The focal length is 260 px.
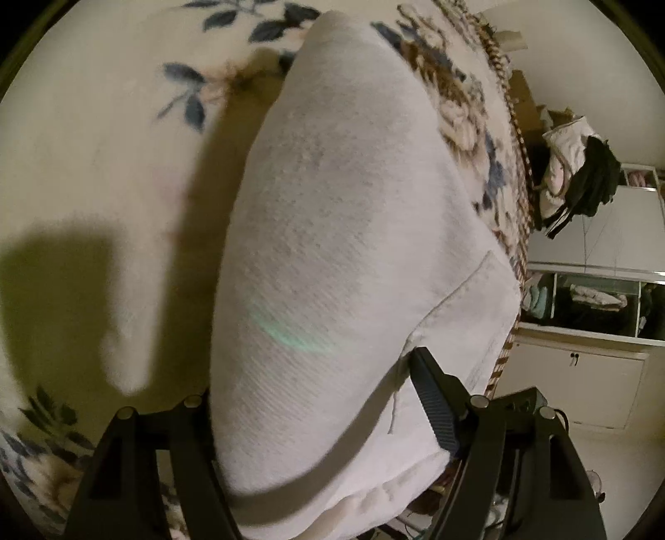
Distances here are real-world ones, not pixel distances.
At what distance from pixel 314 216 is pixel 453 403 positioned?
0.250ft

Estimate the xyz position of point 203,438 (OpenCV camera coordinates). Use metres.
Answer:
(-0.042, 0.050, 0.062)

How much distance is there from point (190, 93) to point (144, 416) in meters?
0.12

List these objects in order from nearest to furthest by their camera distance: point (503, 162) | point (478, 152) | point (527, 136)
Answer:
point (478, 152) → point (503, 162) → point (527, 136)

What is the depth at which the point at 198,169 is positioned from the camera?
7.9cm

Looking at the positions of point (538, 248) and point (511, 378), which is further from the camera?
point (511, 378)

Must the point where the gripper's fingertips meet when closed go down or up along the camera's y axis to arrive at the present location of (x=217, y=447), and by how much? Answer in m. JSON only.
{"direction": "down", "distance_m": 0.019}

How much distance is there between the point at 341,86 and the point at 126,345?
12.2 cm

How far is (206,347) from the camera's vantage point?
0.299 ft

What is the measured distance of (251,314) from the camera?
0.07 meters

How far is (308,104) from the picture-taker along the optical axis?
0.224ft

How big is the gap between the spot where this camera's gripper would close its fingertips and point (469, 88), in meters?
0.37

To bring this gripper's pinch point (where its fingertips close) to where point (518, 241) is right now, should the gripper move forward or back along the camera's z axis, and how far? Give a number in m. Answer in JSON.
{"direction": "forward", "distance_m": 0.220}

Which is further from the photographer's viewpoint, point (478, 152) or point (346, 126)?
point (478, 152)

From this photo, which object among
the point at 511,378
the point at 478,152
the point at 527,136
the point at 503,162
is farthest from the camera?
the point at 511,378

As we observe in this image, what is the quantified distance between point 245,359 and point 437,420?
0.244 ft

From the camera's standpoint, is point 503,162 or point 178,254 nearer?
point 178,254

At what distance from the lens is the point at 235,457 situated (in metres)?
0.06

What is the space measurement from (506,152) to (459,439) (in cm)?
44.8

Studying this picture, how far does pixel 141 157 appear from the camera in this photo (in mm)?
64

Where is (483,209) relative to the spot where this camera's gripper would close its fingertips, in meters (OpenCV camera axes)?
(0.158, -0.112, 0.100)

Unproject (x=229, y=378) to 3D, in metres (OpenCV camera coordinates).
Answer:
(-0.030, 0.028, 0.065)

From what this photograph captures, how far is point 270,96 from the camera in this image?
0.09 metres

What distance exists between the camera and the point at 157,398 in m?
0.08

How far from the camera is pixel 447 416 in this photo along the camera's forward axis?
73 millimetres

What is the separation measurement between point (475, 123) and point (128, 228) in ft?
1.13

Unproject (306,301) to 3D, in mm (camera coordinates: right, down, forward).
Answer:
(-7, 5, 68)
